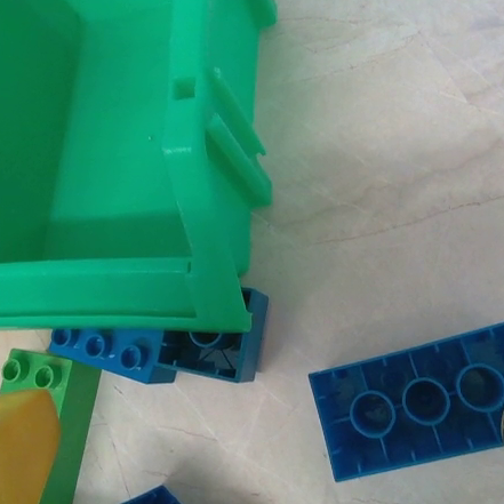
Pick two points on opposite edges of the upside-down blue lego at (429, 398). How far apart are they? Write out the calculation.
True size ≈ 3.1 cm
Opposite edges: (416, 348), (446, 457)
Apparent size = sqrt((446 - 416)^2 + (457 - 348)^2) = 113 px
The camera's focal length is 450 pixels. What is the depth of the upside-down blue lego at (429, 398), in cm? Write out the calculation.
Depth = focal length * true size / apparent size = 450 * 3.1 / 113 = 12.3 cm
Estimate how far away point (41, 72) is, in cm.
21.1
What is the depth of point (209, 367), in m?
0.153
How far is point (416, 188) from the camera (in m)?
0.171
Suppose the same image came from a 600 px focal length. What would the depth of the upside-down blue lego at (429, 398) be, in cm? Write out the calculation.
Depth = focal length * true size / apparent size = 600 * 3.1 / 113 = 16.5 cm
